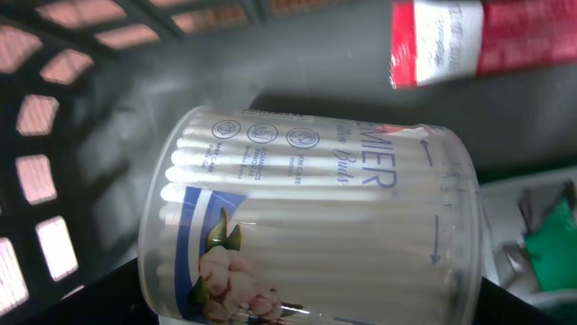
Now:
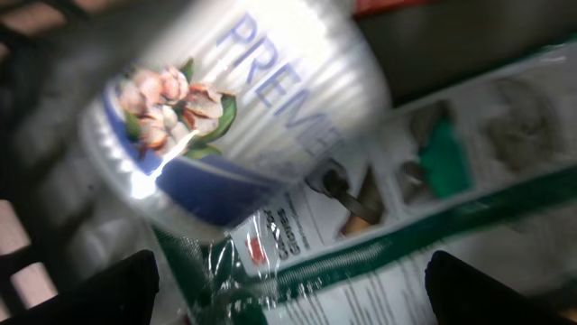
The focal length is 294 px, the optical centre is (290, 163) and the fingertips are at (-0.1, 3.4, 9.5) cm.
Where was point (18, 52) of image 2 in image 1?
[100, 65]
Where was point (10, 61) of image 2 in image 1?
[90, 73]
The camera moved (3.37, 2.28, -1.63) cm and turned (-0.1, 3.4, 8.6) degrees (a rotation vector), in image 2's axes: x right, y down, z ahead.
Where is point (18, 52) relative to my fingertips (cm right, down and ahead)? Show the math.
Same point in image 1: (100, 65)
Lens distortion: small
With the camera's turn undone = (100, 65) rotated by (0.1, -3.4, -8.6) degrees = (61, 92)
Disparity in x = 61 − 18 = 43 px
Pixels from centre = 61 − 290 = -229 px
Depth = (focal length × move right − pixels from centre × move ahead) ÷ disparity = (294 × 3.37 − (-229) × (-1.63)) ÷ 43 = (990.78 − 373.27) ÷ 43 = 617.51 ÷ 43 = 14.4 cm
Right of the camera ≈ -13.5 cm
Down from the camera ≈ -5.5 cm
From the fingertips = (right, down, depth) − fingertips = (-13.5, -5.5, 14.4) − (-0.1, 3.4, 9.5) = (-13.4, -8.9, 4.9) cm
If I closed now, would that point be between the fingertips? no
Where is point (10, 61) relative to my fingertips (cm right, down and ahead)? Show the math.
Same point in image 1: (90, 73)
Lens distortion: small
With the camera's turn undone = (90, 73) rotated by (0.1, -3.4, -8.6) degrees = (51, 102)
Disparity in x = 51 − 10 = 41 px
Pixels from centre = 51 − 290 = -239 px
Depth = (focal length × move right − pixels from centre × move ahead) ÷ disparity = (294 × 3.37 − (-239) × (-1.63)) ÷ 41 = (990.78 − 389.57) ÷ 41 = 601.21 ÷ 41 = 14.7 cm
Right of the camera ≈ -14.2 cm
Down from the camera ≈ -5.1 cm
From the fingertips = (right, down, depth) − fingertips = (-14.2, -5.1, 14.7) − (-0.1, 3.4, 9.5) = (-14.1, -8.5, 5.2) cm
If I closed now, would that point be between the fingertips? no
